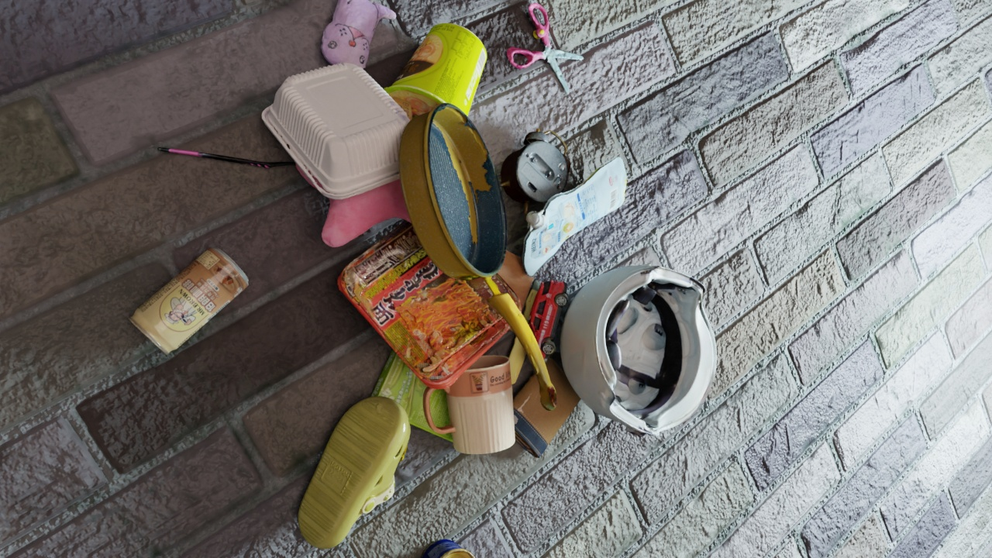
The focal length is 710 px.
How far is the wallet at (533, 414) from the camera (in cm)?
99.2
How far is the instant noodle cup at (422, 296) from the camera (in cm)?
87.1
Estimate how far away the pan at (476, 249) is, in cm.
79.4
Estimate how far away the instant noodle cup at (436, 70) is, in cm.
88.8
